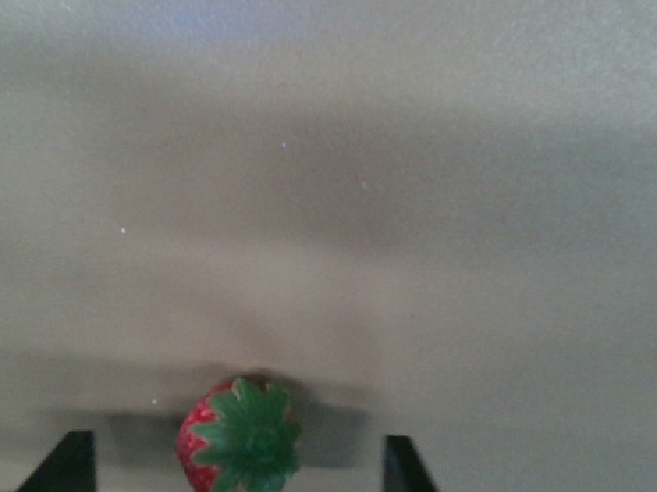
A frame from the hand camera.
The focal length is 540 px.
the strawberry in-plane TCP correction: Left: 0.0 inches; up: 0.6 inches.
